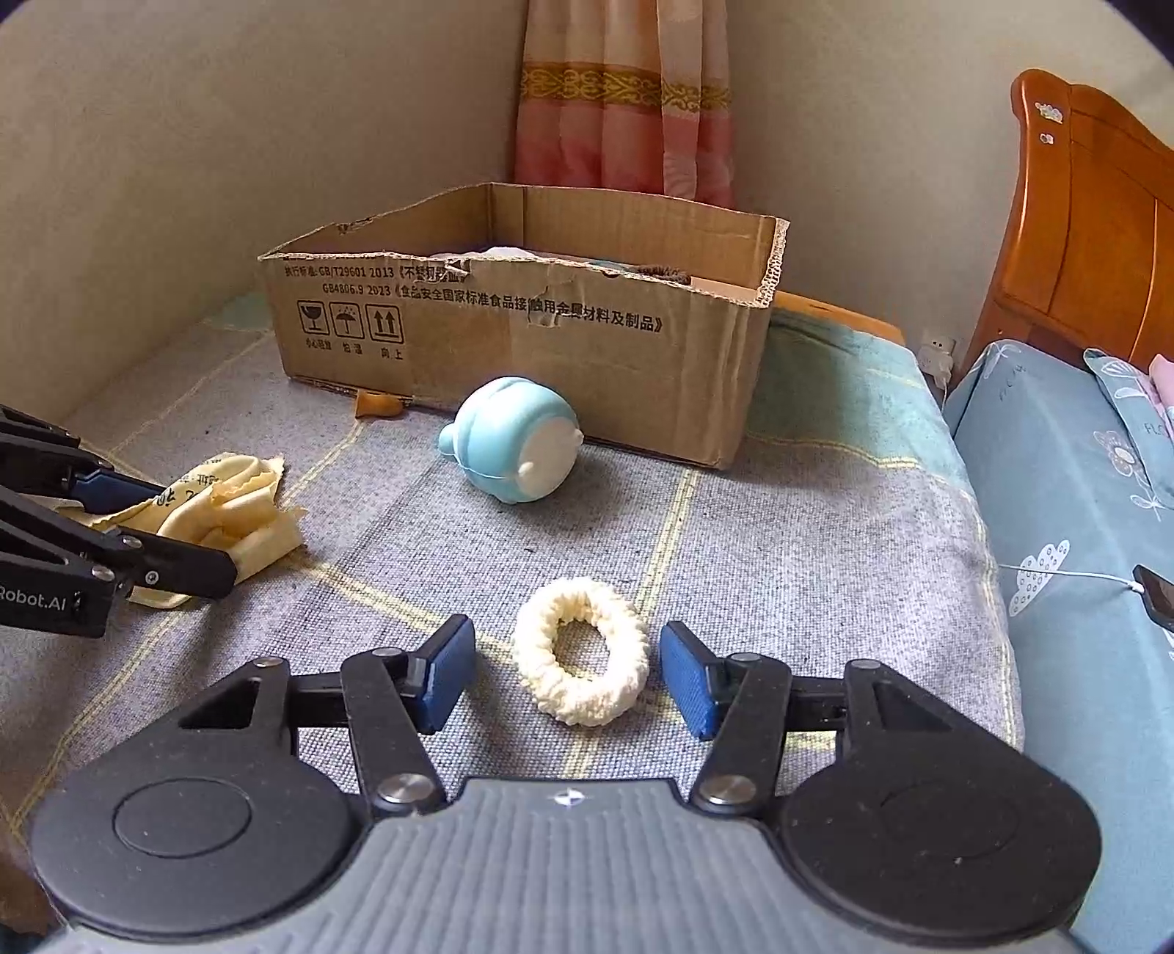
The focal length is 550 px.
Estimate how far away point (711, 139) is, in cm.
77.7
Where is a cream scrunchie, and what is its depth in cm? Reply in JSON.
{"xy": [577, 700], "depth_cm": 14.4}
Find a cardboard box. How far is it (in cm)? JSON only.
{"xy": [389, 303], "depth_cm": 23.2}
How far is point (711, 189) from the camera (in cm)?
83.3
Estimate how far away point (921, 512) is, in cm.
21.3
